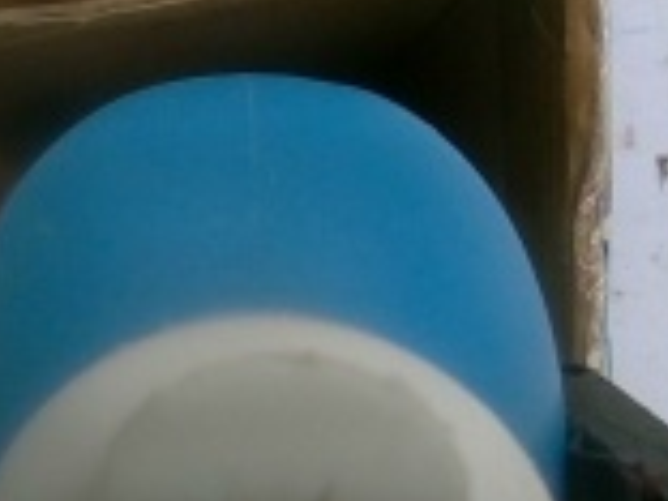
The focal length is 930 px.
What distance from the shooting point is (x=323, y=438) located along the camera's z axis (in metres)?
0.062

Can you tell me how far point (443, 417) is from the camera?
0.064m

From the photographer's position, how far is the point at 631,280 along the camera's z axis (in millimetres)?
297

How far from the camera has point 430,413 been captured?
0.209 ft

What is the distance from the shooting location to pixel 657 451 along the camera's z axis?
8.8 cm

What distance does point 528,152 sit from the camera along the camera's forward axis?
156 millimetres

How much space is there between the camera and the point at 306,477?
6.1 centimetres

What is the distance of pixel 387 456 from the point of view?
0.205 ft

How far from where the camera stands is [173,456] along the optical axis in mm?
60

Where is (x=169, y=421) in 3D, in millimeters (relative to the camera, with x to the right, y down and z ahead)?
(-11, 11, 60)
